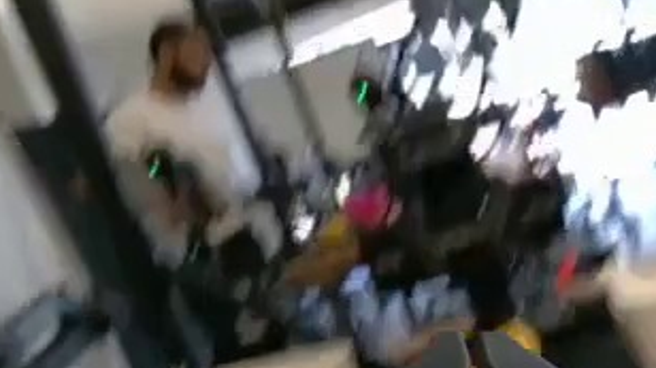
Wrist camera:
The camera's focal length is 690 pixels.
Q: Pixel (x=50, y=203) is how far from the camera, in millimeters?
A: 3193 mm
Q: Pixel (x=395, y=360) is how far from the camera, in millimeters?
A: 782 mm
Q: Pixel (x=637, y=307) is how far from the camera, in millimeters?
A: 552 mm
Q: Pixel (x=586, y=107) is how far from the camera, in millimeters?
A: 3627 mm
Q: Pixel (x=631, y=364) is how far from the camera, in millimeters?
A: 613 mm
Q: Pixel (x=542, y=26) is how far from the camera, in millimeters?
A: 3681 mm
